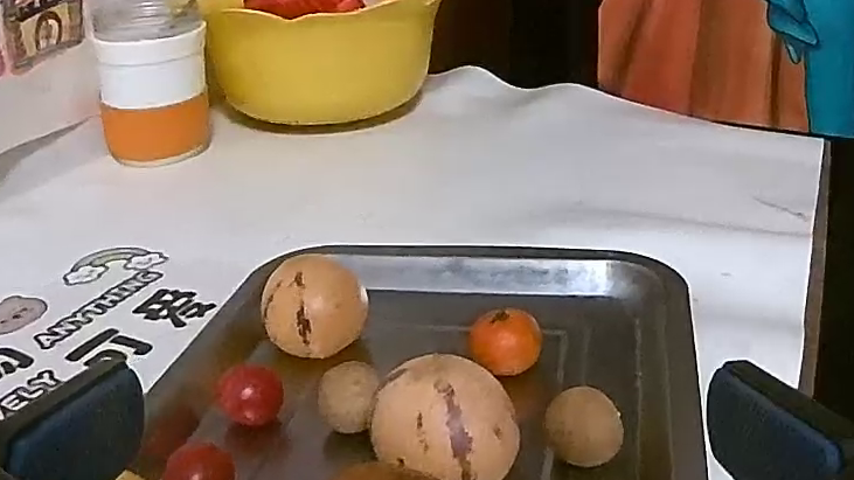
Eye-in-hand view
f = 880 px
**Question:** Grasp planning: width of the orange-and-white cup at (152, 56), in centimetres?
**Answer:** Approximately 7.5 cm.

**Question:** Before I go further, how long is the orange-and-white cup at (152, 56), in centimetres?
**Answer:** Approximately 11.3 cm.

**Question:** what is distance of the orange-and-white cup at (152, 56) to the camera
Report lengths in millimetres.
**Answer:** Approximately 567 mm.

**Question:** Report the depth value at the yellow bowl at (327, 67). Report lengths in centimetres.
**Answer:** Approximately 61.5 cm.

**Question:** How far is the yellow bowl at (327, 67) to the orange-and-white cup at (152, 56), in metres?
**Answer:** Approximately 0.124 m.

